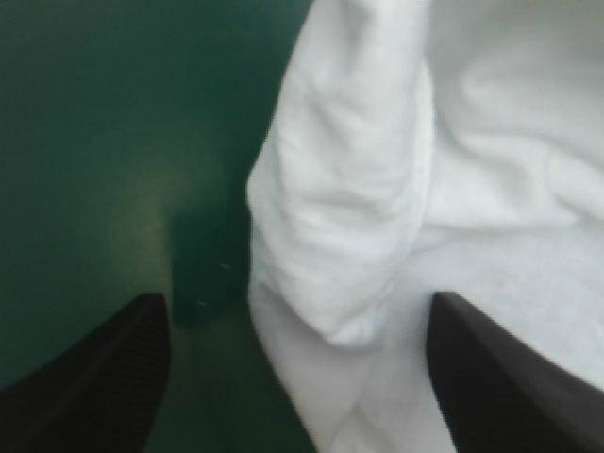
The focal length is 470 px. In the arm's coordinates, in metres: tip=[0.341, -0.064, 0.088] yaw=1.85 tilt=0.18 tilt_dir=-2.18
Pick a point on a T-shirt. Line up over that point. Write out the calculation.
T-shirt: pixel (349, 227)
Going straight down, the gripper lands at: (304, 325)
Error right in the picture ~ 0.012 m
Error up in the picture ~ 0.034 m
Picture right, in the arm's axes = (cos(yaw), sin(yaw)) = (cos(1.85), sin(1.85)) = (-0.276, 0.961)
Picture up, in the arm's axes = (-sin(yaw), cos(yaw)) = (-0.961, -0.276)
Move = error right * picture right + error up * picture up = 0.012 * (-0.276, 0.961) + 0.034 * (-0.961, -0.276) = (-0.036, 0.002) m
New position = tip + move = (0.341, -0.064) + (-0.036, 0.002) = (0.305, -0.062) m
Length of the move = sqrt((-0.036)**2 + 0.002**2) = 0.036 m
Lined up before the move (within 0.02 m)? 0.036 >= 0.02, so no
